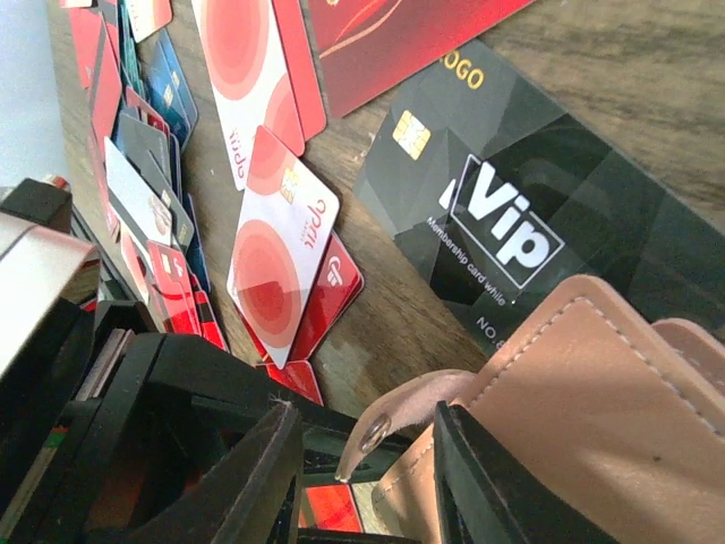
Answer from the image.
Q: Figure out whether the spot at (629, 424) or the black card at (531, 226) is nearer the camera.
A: the spot at (629, 424)
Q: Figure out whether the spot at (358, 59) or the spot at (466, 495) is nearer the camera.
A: the spot at (466, 495)
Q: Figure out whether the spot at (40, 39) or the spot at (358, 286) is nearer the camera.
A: the spot at (358, 286)
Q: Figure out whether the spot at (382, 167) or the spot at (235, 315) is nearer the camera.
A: the spot at (382, 167)
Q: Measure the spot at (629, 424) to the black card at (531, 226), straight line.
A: ~0.042 metres
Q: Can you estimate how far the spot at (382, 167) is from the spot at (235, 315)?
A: ~0.130 metres
